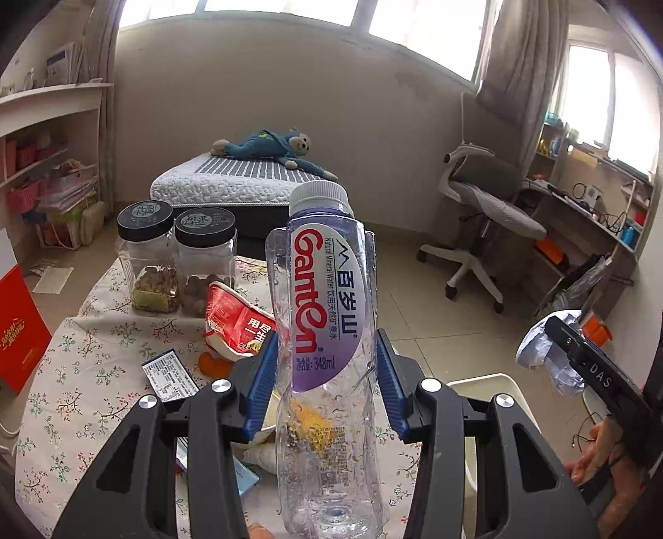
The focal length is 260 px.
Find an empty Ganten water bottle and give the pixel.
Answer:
(327, 314)

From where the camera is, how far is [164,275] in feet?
1.104

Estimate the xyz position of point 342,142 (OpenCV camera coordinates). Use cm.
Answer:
(7.9, -63.3, 111.5)

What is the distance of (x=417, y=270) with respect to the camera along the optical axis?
1.256 meters

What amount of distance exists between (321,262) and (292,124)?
3.814 ft

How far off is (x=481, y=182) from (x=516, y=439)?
1372 mm

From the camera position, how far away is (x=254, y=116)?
3.157ft

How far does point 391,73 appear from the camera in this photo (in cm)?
92.6

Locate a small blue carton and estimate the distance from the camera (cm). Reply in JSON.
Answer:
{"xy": [170, 375], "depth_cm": 26.5}

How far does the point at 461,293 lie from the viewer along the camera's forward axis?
116.4cm

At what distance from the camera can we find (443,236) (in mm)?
1437

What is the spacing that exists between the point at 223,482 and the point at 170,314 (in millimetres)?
399

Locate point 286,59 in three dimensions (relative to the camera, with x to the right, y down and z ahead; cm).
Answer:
(-17.8, -95.3, 82.2)

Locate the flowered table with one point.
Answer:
[83, 373]

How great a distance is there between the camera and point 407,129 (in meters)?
1.113

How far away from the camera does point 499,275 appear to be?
134.5 centimetres

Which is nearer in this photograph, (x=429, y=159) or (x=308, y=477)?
(x=308, y=477)

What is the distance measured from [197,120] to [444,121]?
49.12 inches

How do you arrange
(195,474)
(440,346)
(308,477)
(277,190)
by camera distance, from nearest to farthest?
1. (195,474)
2. (308,477)
3. (277,190)
4. (440,346)

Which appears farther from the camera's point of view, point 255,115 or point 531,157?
point 531,157
